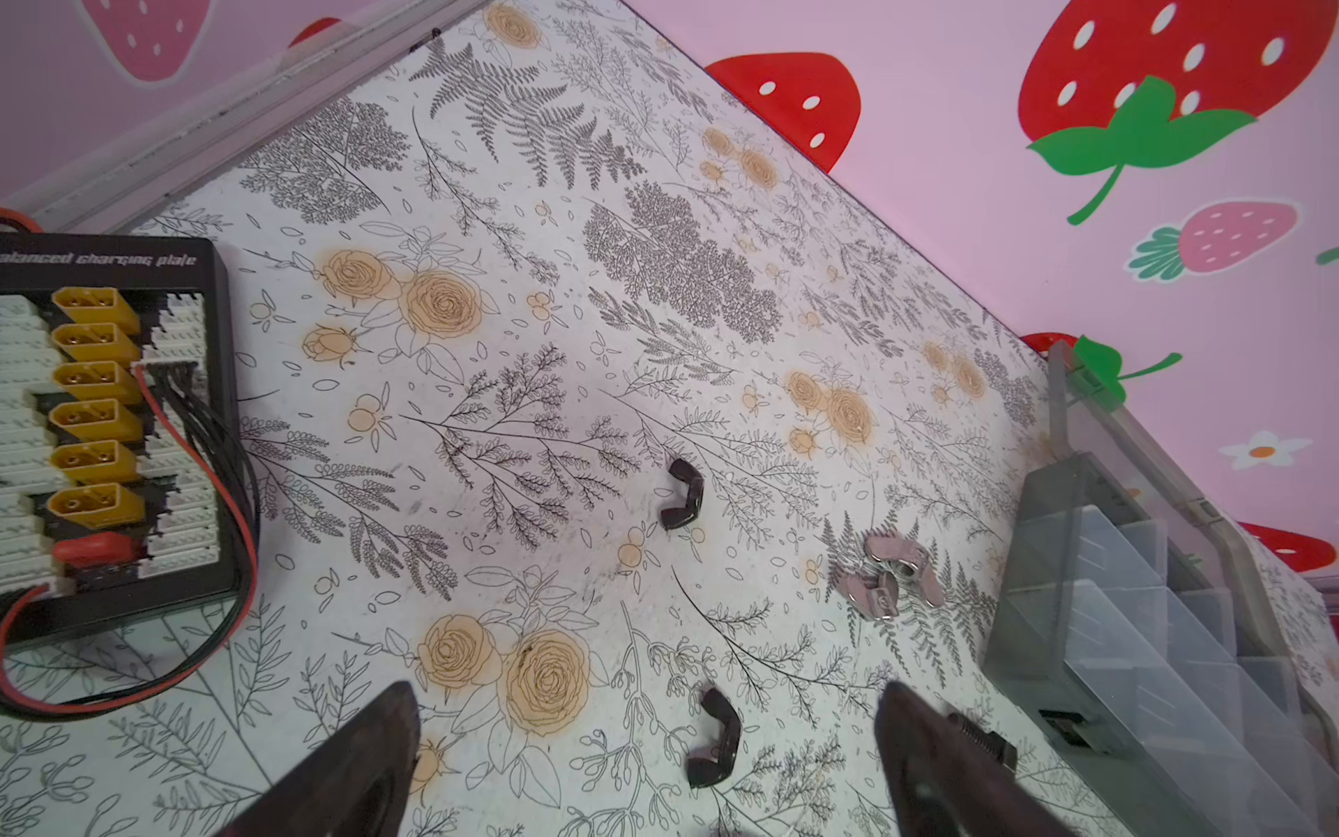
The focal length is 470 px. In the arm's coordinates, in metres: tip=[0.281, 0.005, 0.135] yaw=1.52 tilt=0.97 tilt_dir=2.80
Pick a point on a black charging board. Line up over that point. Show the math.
Black charging board: pixel (150, 268)
Going straight down, the gripper lands at: (527, 695)
Error right in the image ≈ -0.168 m
Error up in the image ≈ 0.145 m
Image right, in the arm's axes = (cos(yaw), sin(yaw)) = (cos(1.52), sin(1.52)) = (0.051, 0.999)
Image up, in the arm's axes = (-sin(yaw), cos(yaw)) = (-0.999, 0.051)
Move = error right × image right + error up × image up = -0.168 × (0.051, 0.999) + 0.145 × (-0.999, 0.051) = (-0.153, -0.160) m
New position = tip + move = (0.281, 0.005) + (-0.153, -0.160) = (0.128, -0.155) m
Distance to move = √((-0.153)² + (-0.160)²) = 0.221 m
Lined up already (within 0.02 m)? 0.221 ≥ 0.02, so no
